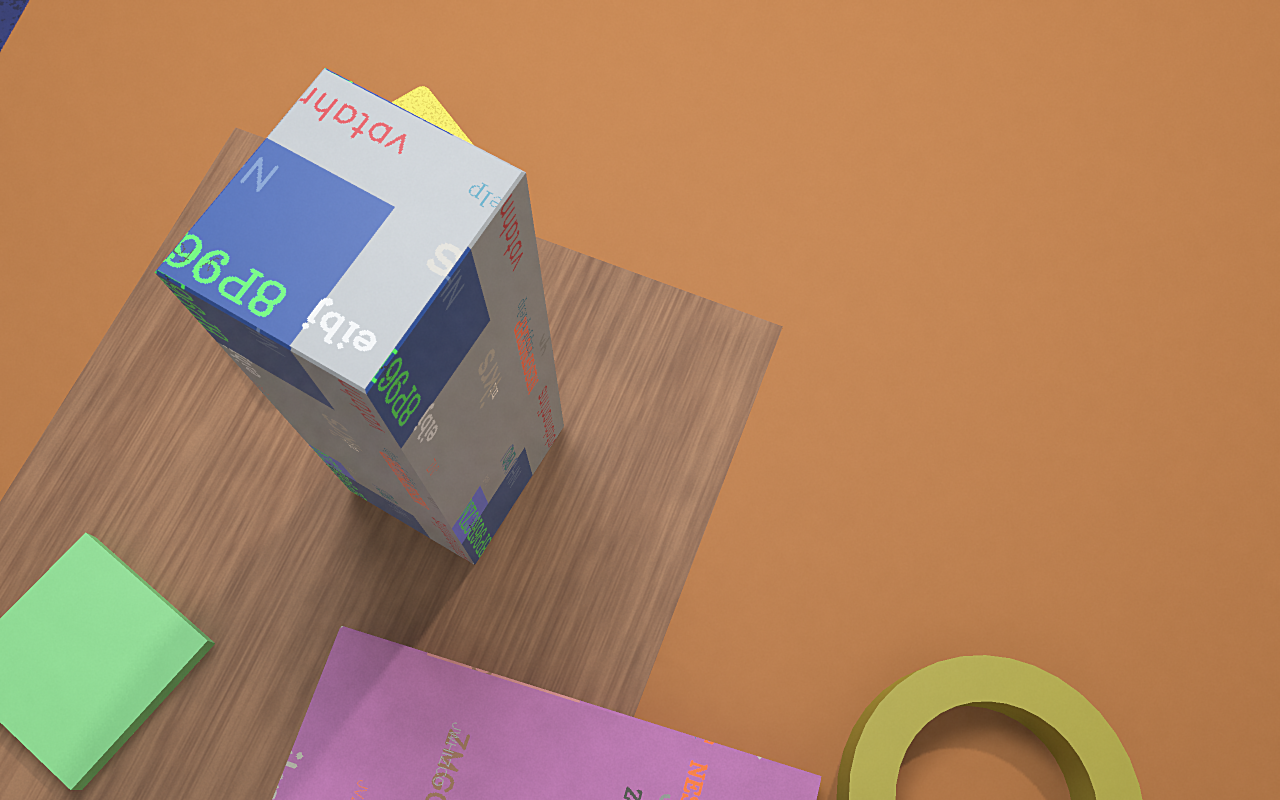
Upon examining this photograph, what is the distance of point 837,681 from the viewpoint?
434 millimetres

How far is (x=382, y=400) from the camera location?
0.871 feet

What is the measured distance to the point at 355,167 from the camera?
0.275 m

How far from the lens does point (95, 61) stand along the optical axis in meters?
0.532

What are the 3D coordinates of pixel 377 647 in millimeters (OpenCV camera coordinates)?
(-104, 98, 419)

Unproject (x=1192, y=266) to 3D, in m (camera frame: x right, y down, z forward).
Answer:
(0.263, -0.063, 0.504)

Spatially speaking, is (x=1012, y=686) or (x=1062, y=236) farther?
(x=1062, y=236)

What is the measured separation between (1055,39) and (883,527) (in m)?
0.281

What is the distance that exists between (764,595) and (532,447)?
0.116 m

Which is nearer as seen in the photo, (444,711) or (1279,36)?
(444,711)

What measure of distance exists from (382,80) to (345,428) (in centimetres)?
27.7

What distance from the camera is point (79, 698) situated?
1.369 ft

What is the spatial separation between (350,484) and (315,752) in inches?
4.12

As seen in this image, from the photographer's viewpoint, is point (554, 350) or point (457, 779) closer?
point (457, 779)

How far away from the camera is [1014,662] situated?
0.414 m

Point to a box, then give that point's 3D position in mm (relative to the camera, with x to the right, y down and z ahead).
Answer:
[385,307], at (-63, -23, 261)

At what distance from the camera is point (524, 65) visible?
21.11 inches

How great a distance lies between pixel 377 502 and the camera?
439 mm
